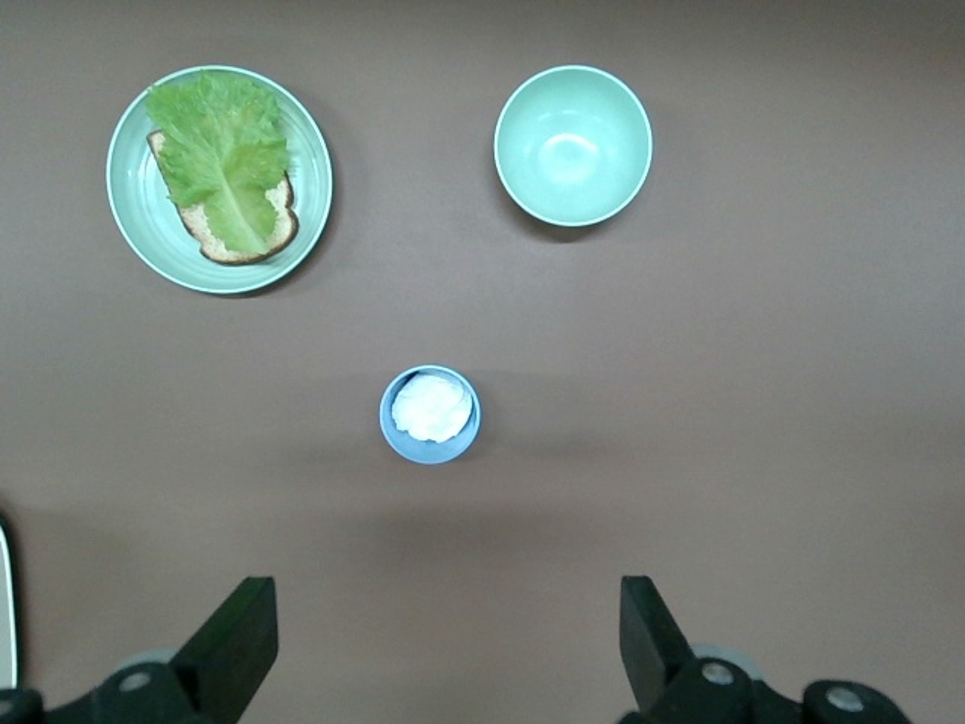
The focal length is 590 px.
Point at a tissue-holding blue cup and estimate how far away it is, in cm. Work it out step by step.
Position in the image: (419, 451)
Endpoints: (380, 414), (480, 414)
Size in the image = 480 - 380 = 100 px
True size ≈ 9.1 cm
Depth = focal length · true size / size in the image = 590 · 9.1 / 100 = 53.7 cm
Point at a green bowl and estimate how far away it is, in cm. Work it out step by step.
Position in the image: (575, 139)
Endpoints: (573, 65), (573, 225)
Size in the image = 225 - 65 = 160 px
True size ≈ 13.3 cm
Depth = focal length · true size / size in the image = 590 · 13.3 / 160 = 49.0 cm
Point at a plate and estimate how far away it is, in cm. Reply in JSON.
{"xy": [148, 222], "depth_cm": 53.0}
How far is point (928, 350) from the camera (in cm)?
56.8
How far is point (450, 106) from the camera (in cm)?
54.0
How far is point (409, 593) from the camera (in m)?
0.577
